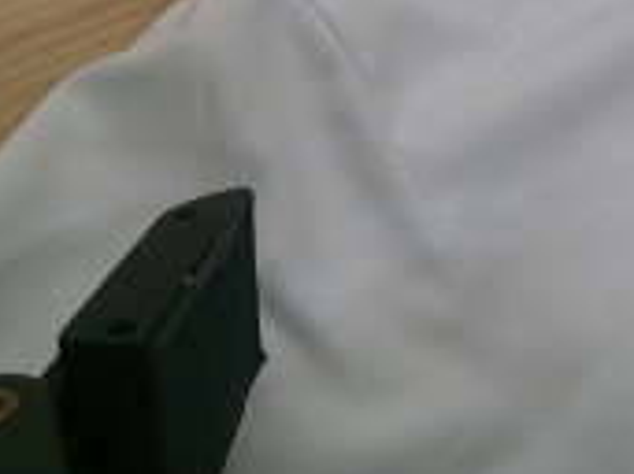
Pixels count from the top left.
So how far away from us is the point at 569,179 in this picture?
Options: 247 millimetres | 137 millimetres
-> 137 millimetres
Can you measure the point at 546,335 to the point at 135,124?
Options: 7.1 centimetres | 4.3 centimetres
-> 7.1 centimetres
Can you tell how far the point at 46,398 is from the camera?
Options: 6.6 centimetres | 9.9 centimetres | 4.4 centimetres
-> 6.6 centimetres
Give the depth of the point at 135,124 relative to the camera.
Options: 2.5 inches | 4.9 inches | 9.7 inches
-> 4.9 inches
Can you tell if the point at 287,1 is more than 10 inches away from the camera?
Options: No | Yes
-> No
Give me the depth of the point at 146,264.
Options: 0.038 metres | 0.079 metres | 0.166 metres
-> 0.079 metres
